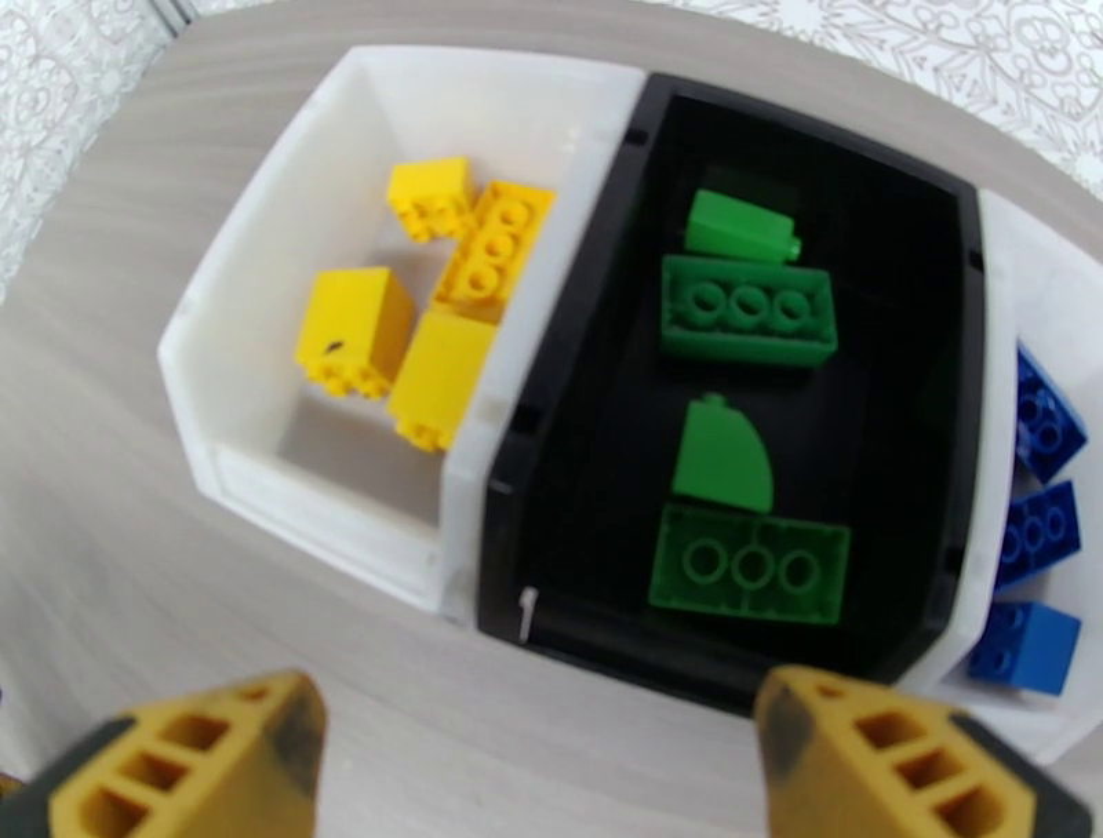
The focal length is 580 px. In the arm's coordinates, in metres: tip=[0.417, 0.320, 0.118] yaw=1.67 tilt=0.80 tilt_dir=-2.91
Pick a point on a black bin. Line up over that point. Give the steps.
Black bin: at (965, 343)
Going straight down, the gripper lands at: (591, 668)
Gap right in the picture ≈ 0.110 m
Gap up in the picture ≈ 0.077 m
Picture right, in the arm's axes = (cos(yaw), sin(yaw)) = (cos(1.67), sin(1.67)) = (-0.099, 0.995)
Picture up, in the arm's axes = (-sin(yaw), cos(yaw)) = (-0.995, -0.099)
Move = gap right × picture right + gap up × picture up = 0.110 × (-0.099, 0.995) + 0.077 × (-0.995, -0.099) = (-0.088, 0.102) m
New position = tip + move = (0.417, 0.320) + (-0.088, 0.102) = (0.329, 0.422) m
Length of the move = √((-0.088)² + 0.102²) = 0.135 m
Already lined up (within 0.02 m)? 0.135 ≥ 0.02, so no
